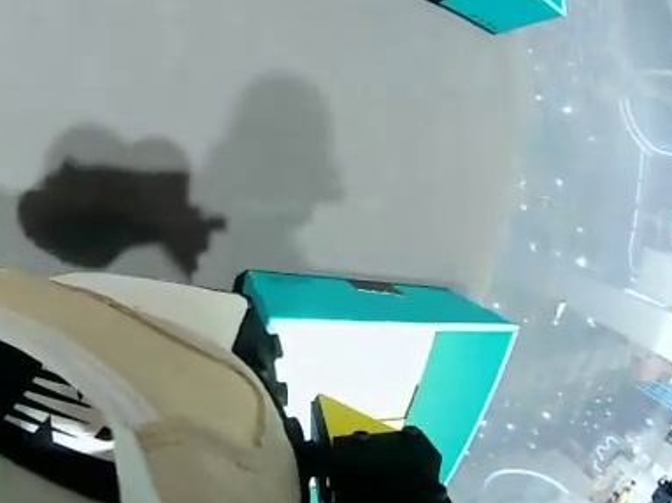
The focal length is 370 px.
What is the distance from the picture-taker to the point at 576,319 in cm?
69.8

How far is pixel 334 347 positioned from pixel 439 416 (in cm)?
18.9

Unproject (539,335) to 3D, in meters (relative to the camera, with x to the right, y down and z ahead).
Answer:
(0.411, 0.160, 0.650)

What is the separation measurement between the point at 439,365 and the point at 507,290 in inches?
7.38

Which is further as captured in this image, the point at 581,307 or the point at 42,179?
the point at 581,307

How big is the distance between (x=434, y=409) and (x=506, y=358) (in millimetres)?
147

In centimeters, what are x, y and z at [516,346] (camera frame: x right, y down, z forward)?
(34.5, 17.1, 62.6)

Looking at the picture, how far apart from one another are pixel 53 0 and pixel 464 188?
0.579 m

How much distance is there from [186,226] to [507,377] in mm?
627

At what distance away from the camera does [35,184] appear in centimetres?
30.4

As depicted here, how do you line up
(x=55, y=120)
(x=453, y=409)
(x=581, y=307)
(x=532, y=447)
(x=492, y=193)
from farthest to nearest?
(x=532, y=447) > (x=581, y=307) > (x=492, y=193) > (x=453, y=409) > (x=55, y=120)

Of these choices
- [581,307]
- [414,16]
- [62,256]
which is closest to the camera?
[62,256]

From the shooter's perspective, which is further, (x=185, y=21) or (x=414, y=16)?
(x=414, y=16)

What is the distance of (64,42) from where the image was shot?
10.96 inches

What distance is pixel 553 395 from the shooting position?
2.445ft

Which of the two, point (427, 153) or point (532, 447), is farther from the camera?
point (532, 447)

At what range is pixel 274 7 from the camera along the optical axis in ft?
1.166

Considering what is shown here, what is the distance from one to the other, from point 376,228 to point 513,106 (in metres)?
0.306

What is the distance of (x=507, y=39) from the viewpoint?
475 mm

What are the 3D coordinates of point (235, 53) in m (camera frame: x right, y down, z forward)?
(-0.101, -0.218, 0.355)

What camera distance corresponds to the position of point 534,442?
2.559 ft

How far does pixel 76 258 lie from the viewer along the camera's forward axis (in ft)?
1.117

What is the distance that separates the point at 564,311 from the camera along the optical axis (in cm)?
66.8
